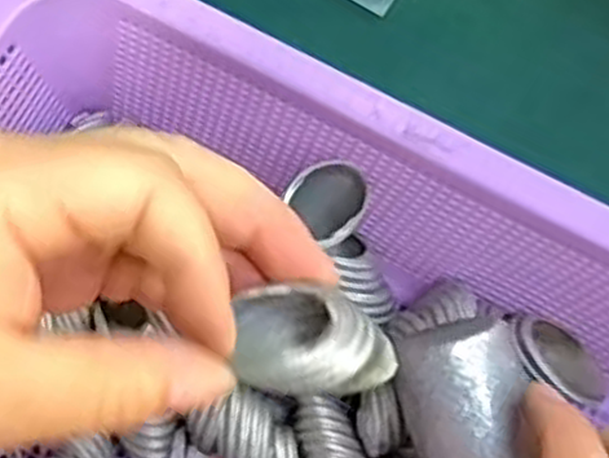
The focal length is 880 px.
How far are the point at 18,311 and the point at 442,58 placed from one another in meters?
0.246

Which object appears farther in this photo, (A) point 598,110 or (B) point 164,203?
(A) point 598,110

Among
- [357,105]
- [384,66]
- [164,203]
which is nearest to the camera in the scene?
[164,203]

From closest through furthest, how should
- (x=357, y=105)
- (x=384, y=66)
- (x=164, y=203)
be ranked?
(x=164, y=203), (x=357, y=105), (x=384, y=66)

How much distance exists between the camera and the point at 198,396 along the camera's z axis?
0.644 ft

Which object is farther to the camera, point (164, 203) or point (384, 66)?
point (384, 66)

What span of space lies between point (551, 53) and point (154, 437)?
0.742 feet

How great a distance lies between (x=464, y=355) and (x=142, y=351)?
4.74 inches

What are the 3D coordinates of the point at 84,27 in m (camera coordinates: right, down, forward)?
(-0.075, -0.069, 0.290)

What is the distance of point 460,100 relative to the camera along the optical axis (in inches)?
14.72

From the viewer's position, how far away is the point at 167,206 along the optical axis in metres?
0.183

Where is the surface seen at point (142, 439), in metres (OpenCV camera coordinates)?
(-0.057, 0.074, 0.310)

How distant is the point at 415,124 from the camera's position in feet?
0.922

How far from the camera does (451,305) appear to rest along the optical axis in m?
0.321

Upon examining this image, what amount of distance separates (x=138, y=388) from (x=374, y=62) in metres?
0.223

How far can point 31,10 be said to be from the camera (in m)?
0.273

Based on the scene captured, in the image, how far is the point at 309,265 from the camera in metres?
0.217

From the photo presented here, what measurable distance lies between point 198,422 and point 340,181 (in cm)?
9.8

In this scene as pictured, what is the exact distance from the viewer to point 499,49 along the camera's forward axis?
380 millimetres

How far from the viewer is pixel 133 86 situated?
320mm

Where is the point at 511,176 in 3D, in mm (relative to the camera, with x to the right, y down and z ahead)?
(63, -17, 285)

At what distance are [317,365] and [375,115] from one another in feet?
0.342
